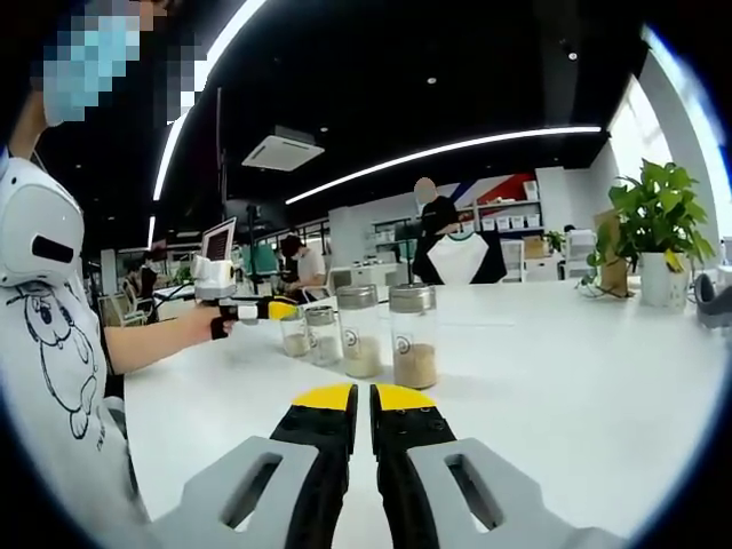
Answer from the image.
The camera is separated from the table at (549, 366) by 231 millimeters.
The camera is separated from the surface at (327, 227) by 5661 millimeters.
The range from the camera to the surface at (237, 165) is 3352 millimeters.
